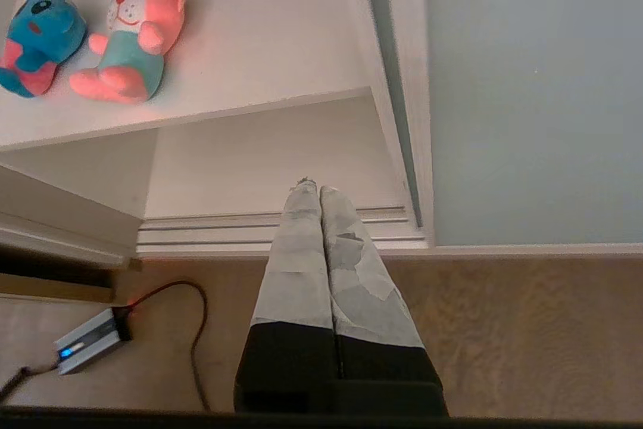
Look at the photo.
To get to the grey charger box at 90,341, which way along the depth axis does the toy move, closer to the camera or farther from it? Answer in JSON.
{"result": "farther"}
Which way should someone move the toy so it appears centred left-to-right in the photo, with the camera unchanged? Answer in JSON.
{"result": "right"}
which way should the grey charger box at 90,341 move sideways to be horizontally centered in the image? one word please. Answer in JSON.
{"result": "right"}
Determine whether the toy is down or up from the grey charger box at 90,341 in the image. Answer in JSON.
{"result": "up"}
